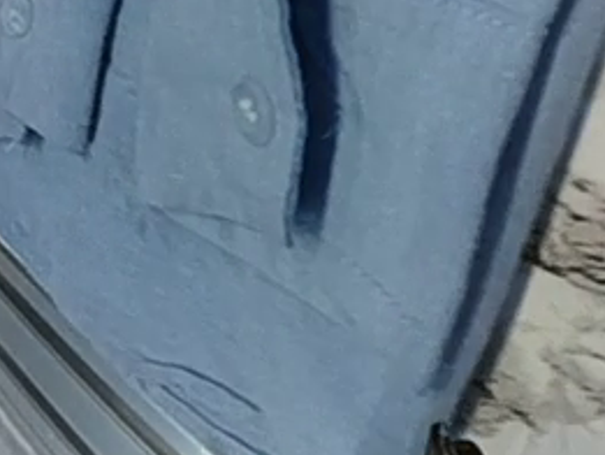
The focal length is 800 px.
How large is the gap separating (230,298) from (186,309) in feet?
0.056

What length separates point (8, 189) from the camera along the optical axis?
0.816 feet

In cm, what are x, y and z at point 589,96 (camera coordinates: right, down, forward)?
(4.3, -1.8, 11.2)

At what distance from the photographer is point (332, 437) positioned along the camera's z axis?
0.147 metres

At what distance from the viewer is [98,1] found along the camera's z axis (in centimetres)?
18.6

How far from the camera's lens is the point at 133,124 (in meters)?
0.187

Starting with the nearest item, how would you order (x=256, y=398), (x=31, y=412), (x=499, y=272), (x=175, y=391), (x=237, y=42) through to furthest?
1. (x=499, y=272)
2. (x=237, y=42)
3. (x=256, y=398)
4. (x=175, y=391)
5. (x=31, y=412)

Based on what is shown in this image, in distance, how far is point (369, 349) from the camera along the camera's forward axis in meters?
0.137

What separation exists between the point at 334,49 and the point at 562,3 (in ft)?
0.140

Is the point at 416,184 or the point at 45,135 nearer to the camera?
the point at 416,184

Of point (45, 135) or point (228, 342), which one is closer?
point (228, 342)

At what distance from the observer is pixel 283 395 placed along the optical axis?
15.8cm

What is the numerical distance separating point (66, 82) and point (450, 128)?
118 mm

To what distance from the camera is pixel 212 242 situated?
0.556ft

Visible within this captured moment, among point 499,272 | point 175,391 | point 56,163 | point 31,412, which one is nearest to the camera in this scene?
point 499,272

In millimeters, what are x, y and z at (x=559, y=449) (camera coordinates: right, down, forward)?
(41, 37, 123)

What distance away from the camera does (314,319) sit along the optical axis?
5.82 inches

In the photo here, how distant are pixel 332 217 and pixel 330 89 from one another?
2.2 cm

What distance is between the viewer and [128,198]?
191 mm

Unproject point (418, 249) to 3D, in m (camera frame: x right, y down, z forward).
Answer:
(0.018, 0.004, 0.124)

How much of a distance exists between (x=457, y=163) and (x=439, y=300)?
0.022m

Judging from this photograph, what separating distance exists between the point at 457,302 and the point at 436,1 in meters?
0.046

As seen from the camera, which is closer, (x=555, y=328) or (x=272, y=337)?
(x=555, y=328)
